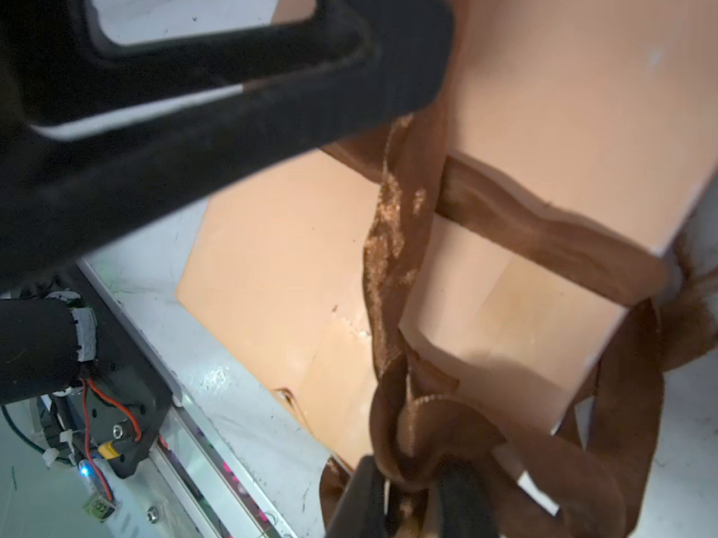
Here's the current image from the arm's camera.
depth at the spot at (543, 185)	0.080 meters
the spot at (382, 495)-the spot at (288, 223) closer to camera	the spot at (382, 495)
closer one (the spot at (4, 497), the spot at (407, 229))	the spot at (407, 229)
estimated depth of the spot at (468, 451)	0.081 meters
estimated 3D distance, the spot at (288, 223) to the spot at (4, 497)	0.448 meters
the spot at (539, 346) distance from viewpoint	0.082 meters
